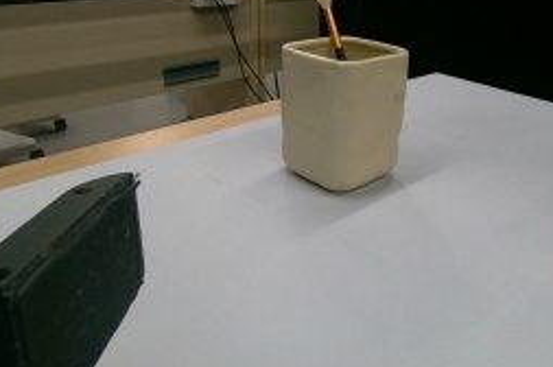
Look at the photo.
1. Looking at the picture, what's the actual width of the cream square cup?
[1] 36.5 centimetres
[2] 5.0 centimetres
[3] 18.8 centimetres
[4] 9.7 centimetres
[4] 9.7 centimetres
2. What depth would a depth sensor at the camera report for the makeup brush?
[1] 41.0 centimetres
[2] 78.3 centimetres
[1] 41.0 centimetres
